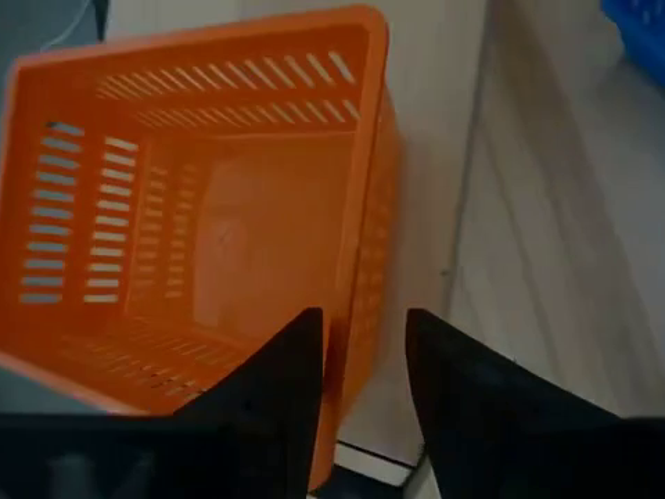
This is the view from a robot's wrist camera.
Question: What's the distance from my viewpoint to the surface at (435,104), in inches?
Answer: 5.9 inches

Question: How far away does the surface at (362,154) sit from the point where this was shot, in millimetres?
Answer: 98 millimetres

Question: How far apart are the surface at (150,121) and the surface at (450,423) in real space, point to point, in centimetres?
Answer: 16.6 centimetres

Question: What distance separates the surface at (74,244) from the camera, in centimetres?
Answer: 18.3 centimetres

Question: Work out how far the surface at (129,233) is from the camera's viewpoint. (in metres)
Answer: 0.199 metres

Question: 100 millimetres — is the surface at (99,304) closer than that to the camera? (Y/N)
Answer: N

